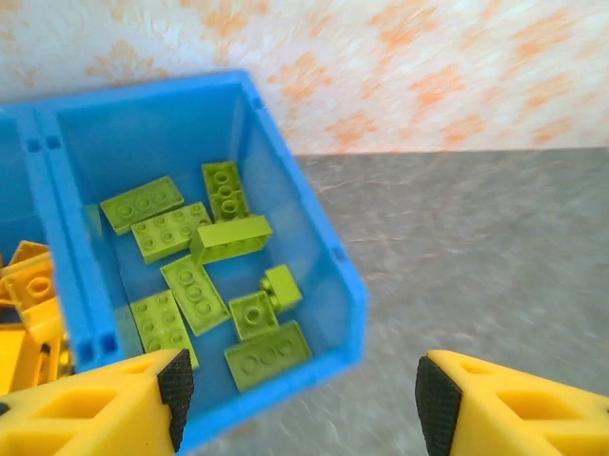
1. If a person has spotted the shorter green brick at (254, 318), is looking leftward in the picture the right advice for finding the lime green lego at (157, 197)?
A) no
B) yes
B)
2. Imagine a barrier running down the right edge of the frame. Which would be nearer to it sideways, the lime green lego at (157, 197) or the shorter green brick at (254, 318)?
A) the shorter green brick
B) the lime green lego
A)
